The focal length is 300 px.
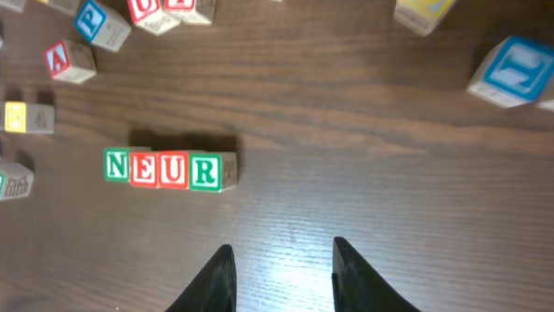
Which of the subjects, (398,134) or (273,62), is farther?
(273,62)

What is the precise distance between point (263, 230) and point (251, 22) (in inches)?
7.03

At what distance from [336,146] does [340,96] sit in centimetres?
4.0

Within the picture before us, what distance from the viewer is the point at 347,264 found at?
0.248ft

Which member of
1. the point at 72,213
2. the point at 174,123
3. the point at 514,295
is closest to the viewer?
the point at 514,295

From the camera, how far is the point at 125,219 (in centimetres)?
30.7

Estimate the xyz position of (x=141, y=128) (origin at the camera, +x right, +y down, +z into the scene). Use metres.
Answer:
(-0.133, -0.028, 0.295)

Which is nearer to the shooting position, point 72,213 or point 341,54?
point 341,54

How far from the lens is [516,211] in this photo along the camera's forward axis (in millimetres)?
206

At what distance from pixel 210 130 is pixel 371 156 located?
14.0 cm

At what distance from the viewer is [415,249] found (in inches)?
8.90

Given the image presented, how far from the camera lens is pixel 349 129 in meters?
0.237

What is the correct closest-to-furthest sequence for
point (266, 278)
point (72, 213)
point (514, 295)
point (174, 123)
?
point (514, 295) → point (266, 278) → point (174, 123) → point (72, 213)

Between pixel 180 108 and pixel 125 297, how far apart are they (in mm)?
206

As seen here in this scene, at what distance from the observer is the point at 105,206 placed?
0.314 meters

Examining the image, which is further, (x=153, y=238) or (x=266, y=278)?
(x=153, y=238)

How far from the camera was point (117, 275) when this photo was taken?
1.029 feet

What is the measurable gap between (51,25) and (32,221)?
0.735 feet

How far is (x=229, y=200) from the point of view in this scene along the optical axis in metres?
0.270

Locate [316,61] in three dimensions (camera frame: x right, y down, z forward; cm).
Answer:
(3.2, -7.6, 24.2)

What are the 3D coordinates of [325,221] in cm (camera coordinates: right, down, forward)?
(4.0, 5.3, 24.5)

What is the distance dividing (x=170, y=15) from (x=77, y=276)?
0.295m

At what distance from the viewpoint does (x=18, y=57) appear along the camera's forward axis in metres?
0.343
